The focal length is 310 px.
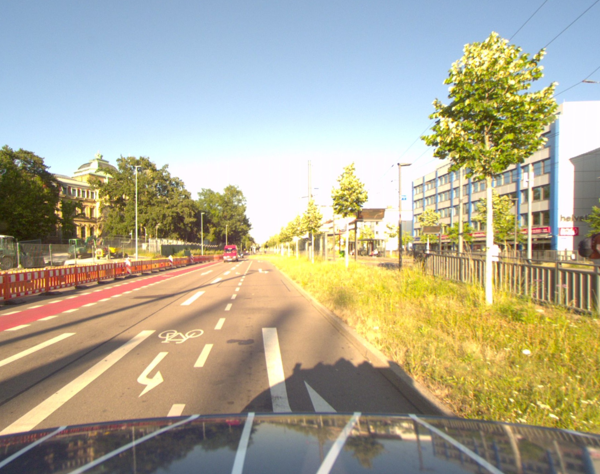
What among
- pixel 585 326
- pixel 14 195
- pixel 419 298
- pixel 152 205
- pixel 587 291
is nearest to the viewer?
pixel 585 326

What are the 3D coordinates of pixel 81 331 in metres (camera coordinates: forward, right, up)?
(6.08, -4.79, -2.06)

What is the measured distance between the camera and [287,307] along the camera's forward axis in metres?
8.80

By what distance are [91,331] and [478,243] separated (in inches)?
2477

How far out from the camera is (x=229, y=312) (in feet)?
26.7

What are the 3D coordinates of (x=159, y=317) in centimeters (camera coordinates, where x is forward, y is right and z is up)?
(756, -367, -207)

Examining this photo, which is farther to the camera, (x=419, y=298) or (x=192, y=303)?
(x=192, y=303)

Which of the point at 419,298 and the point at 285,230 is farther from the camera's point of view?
the point at 285,230

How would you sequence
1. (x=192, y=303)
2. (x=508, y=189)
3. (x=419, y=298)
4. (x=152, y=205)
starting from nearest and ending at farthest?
(x=419, y=298), (x=192, y=303), (x=508, y=189), (x=152, y=205)

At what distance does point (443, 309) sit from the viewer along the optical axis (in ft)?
24.2

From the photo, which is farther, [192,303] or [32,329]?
[192,303]

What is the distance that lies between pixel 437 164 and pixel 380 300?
369 cm

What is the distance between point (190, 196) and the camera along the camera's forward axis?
6898cm

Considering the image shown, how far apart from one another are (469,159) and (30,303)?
1409 centimetres

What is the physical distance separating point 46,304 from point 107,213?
242 feet

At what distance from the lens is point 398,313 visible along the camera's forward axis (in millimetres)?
7393

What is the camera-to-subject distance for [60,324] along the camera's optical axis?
6.91 meters

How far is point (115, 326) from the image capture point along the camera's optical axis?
6.60m

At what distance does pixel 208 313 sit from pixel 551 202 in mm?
50223

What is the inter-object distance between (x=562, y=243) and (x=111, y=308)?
170 feet

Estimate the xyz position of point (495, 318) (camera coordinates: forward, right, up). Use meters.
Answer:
(6.36, 3.53, -1.54)

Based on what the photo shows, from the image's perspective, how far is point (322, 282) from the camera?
13793 millimetres

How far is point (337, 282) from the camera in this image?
39.6 feet
